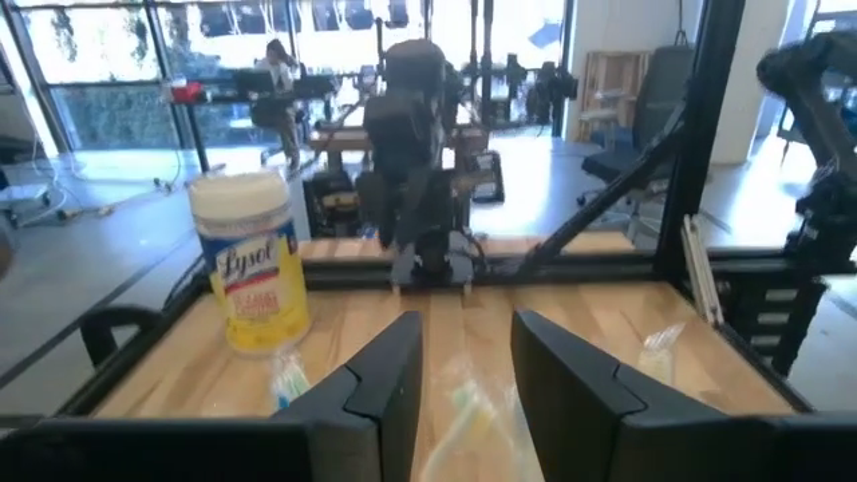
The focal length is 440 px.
tcp to the tumbler at <469, 402> along the approach axis, how far
Report lengths in cm. Return JSON.
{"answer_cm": 27.8}

Report the tumbler at <469, 402>'s offset above or below the gripper's aim line in the end effector's frame. Report lengths in cm. Return JSON. Count down as positive.
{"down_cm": 25.8}

